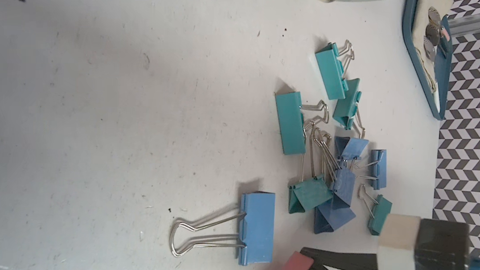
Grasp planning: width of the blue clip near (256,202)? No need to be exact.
~0.03 metres.
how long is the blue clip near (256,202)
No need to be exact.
~0.05 metres.
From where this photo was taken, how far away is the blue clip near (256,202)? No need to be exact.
~0.23 metres.
